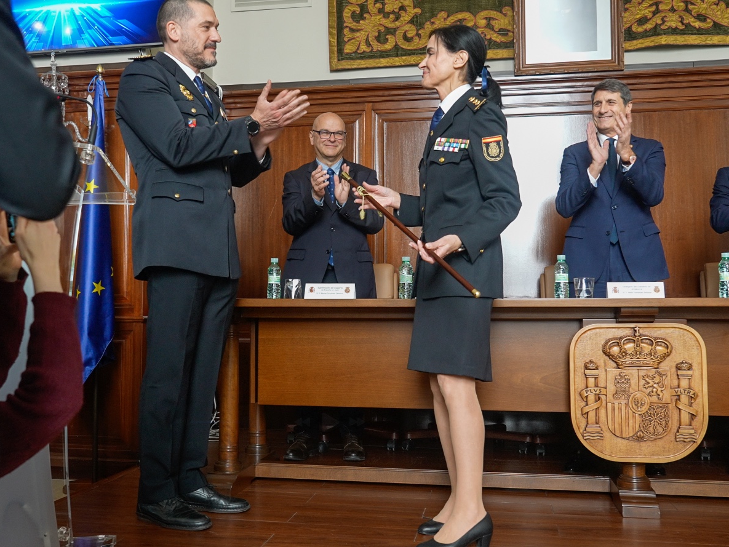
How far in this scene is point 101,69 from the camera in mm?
3684

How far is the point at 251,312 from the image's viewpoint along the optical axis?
9.17 feet

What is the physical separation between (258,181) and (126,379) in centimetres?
151

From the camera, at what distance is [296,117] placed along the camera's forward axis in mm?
2196

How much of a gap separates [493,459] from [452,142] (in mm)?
1599

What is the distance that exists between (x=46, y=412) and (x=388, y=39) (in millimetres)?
3959

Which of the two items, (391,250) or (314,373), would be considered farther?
(391,250)

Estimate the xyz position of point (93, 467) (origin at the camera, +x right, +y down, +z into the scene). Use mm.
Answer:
(-1291, 922, 3286)

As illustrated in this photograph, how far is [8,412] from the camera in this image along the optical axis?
800 mm

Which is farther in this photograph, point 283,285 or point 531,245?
point 531,245

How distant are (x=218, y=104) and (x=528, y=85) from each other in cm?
234

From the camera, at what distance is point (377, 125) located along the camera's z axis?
437cm

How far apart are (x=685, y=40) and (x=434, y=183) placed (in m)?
2.82

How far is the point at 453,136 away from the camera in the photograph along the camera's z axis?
200cm

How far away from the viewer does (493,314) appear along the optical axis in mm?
2555

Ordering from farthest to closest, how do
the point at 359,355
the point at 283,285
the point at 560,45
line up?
the point at 560,45 > the point at 283,285 > the point at 359,355

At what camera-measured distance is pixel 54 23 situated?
4425 millimetres

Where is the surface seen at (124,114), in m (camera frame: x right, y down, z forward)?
(-0.80, -0.53, 2.29)

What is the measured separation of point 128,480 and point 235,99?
8.30 feet

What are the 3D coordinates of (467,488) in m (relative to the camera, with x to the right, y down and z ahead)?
(0.28, 0.59, 1.88)

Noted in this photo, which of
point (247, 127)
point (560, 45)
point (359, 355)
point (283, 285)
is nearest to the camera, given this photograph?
point (247, 127)

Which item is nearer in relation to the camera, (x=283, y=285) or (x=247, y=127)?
(x=247, y=127)

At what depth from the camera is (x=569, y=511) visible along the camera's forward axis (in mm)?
2379
